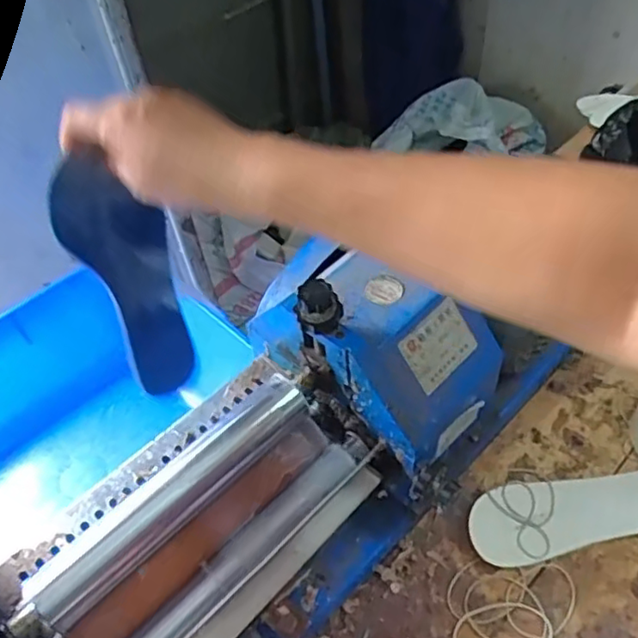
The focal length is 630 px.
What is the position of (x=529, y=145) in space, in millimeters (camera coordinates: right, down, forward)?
(497, -409, 1479)

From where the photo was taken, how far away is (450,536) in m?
0.655

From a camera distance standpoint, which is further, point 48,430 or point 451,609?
point 48,430

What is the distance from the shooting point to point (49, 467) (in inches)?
41.26

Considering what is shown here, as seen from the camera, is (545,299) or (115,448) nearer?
(545,299)

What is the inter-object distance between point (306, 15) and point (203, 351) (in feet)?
3.431

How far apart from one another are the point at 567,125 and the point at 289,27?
77.1cm

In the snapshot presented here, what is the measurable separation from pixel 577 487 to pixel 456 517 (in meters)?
0.137

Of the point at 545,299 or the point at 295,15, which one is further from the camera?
the point at 295,15

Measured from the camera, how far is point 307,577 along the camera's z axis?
23.23 inches

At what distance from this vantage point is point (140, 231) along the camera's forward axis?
0.486 metres

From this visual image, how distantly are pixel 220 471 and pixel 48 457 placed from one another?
65.2cm

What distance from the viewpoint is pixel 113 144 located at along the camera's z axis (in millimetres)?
376

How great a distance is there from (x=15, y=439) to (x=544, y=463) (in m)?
0.899

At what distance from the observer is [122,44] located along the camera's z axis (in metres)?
0.911

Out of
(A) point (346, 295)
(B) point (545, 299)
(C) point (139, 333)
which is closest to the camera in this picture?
(B) point (545, 299)

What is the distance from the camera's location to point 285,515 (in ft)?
1.840

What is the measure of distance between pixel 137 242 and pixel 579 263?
0.333 metres

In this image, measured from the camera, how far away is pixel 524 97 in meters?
1.658

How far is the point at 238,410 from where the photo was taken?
542 millimetres

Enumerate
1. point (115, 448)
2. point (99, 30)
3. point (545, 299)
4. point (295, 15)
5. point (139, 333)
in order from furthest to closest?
point (295, 15)
point (115, 448)
point (99, 30)
point (139, 333)
point (545, 299)

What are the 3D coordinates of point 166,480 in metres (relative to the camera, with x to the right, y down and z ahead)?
(-0.125, 0.132, 0.512)

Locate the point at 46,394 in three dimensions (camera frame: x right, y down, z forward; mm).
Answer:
(-497, 137, 1139)
